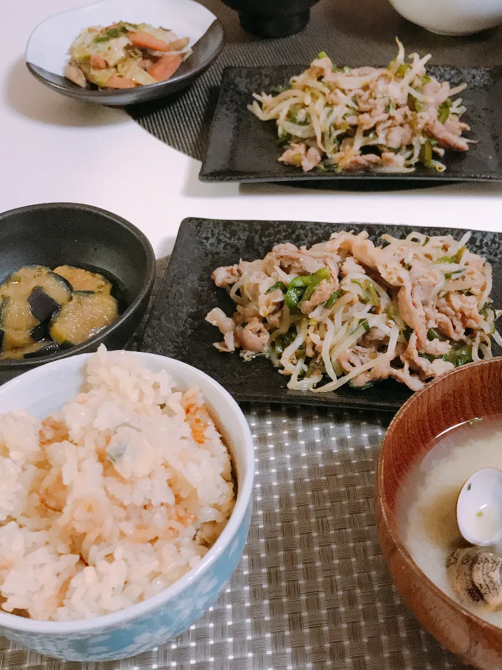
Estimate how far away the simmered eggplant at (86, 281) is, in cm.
41.6
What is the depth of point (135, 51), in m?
0.57
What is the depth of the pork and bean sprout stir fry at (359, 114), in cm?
52.2
